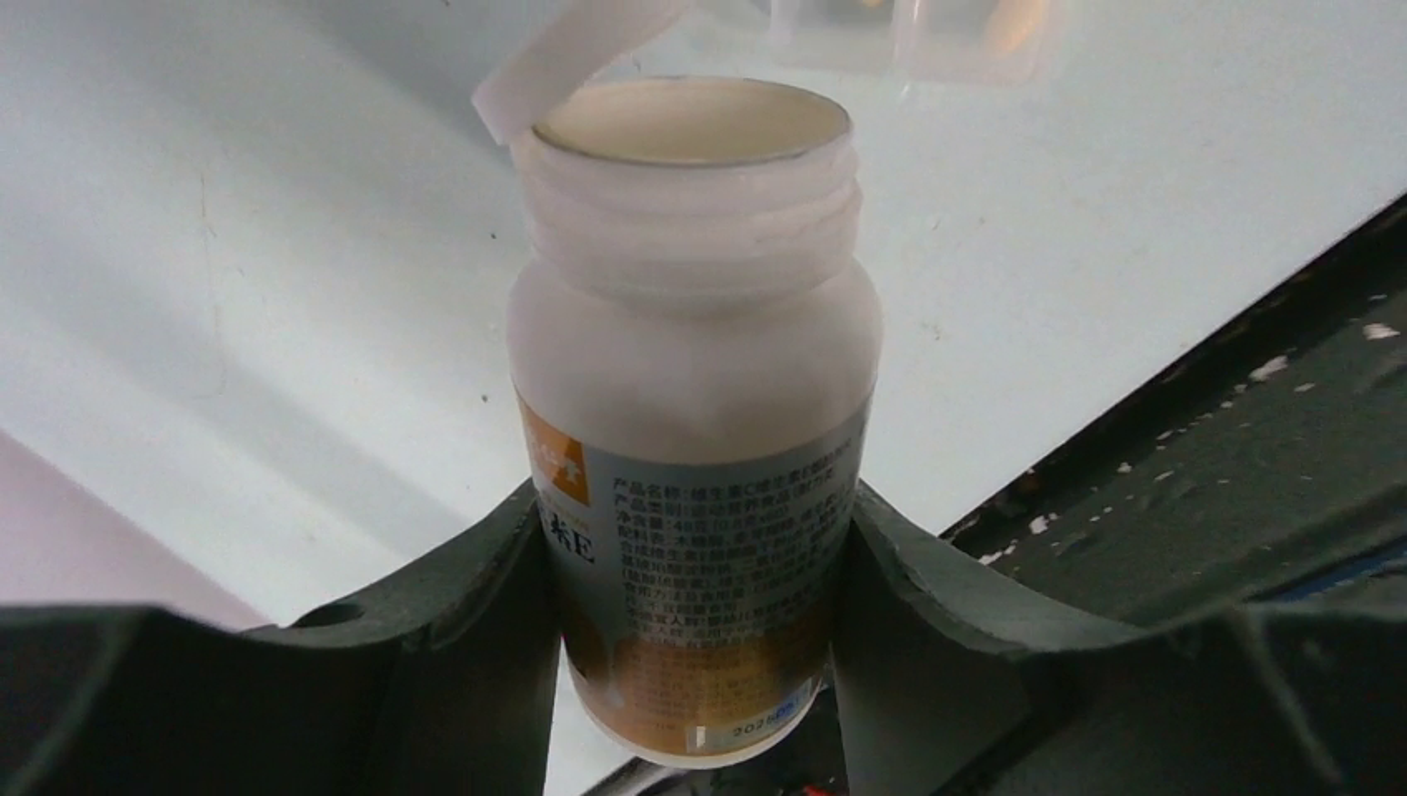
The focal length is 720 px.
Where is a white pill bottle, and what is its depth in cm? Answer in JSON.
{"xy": [696, 302], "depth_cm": 7.8}
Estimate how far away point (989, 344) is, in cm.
19.6
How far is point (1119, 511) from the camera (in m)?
0.207
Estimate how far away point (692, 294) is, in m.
0.077
